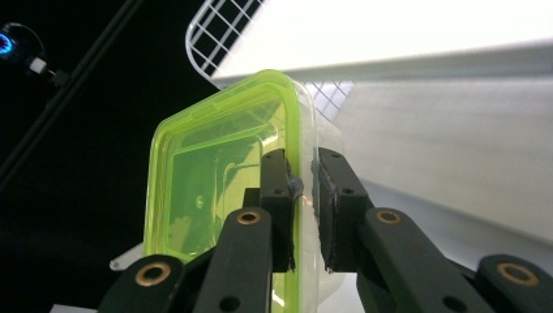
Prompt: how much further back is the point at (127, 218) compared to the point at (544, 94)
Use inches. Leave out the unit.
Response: 35.0

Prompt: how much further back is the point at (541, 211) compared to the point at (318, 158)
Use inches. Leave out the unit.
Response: 4.0

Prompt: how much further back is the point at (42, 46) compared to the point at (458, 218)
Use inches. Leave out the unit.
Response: 25.6

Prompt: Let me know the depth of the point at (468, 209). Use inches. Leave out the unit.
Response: 9.5

